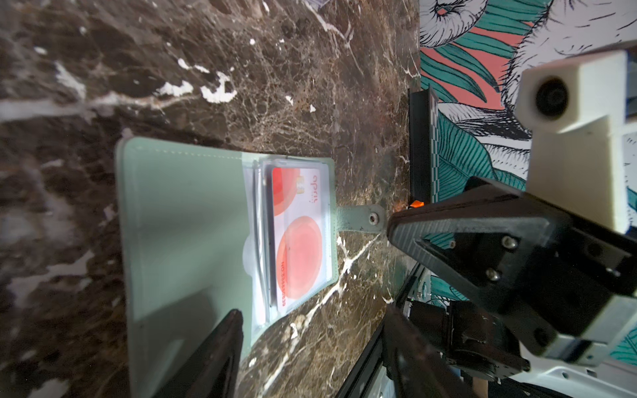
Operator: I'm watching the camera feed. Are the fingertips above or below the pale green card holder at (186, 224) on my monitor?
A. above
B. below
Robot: B
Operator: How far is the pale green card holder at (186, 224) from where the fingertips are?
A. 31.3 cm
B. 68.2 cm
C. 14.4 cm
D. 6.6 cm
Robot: D
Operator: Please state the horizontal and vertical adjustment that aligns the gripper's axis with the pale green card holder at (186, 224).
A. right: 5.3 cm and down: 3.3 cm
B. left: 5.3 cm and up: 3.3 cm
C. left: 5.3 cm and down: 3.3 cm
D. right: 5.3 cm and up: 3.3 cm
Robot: B
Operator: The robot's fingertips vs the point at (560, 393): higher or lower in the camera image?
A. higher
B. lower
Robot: A
